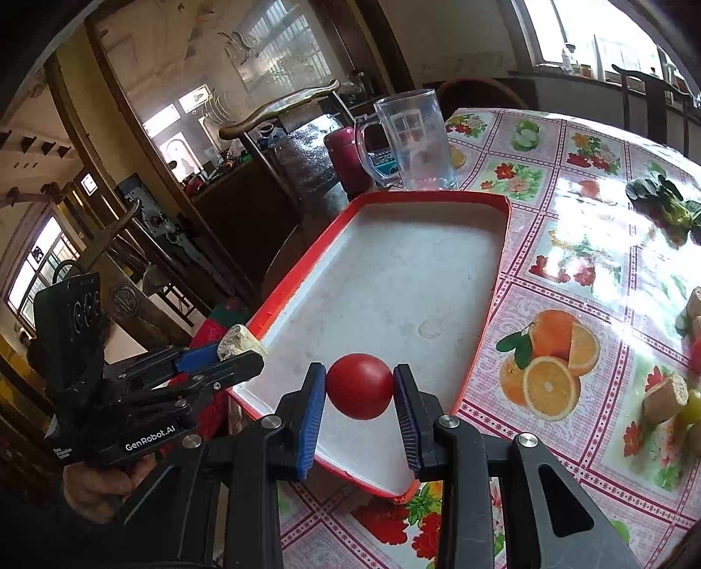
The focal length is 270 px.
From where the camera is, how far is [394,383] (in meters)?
0.12

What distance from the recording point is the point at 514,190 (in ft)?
0.98

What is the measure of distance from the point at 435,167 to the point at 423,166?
0.02 m

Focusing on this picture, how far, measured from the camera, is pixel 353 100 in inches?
45.39

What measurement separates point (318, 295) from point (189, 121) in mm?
4945

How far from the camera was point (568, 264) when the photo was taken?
198 millimetres

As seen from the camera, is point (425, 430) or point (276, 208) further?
point (276, 208)

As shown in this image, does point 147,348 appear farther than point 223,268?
No

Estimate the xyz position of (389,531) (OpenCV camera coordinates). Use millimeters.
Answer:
(20, 146, 124)

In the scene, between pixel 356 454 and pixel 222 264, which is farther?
pixel 222 264

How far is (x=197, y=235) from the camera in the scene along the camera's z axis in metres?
1.04

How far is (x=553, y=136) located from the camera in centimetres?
29.3

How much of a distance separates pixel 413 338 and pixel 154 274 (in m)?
1.93

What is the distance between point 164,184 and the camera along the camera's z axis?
2.744ft

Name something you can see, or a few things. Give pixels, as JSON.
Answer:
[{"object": "matt white tray", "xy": [482, 315]}]

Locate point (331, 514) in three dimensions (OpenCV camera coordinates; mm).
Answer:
(-18, 147, 143)

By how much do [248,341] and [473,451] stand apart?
0.16 meters

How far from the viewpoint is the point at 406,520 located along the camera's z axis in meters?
0.13
